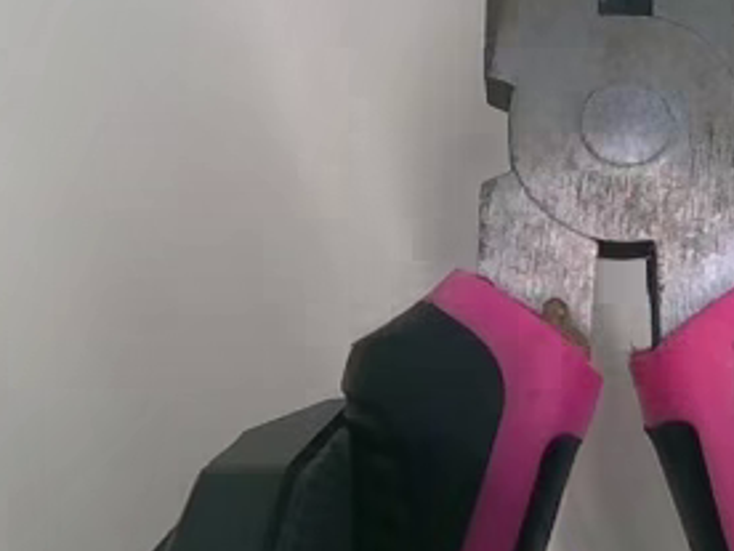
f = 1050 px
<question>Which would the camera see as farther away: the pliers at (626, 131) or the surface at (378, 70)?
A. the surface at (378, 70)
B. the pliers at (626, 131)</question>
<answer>A.</answer>
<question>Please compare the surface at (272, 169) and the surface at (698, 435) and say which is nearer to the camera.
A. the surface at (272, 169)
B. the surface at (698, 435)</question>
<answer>B.</answer>
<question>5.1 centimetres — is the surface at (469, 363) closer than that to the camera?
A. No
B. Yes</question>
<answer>A.</answer>
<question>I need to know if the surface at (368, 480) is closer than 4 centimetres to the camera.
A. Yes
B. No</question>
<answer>B.</answer>
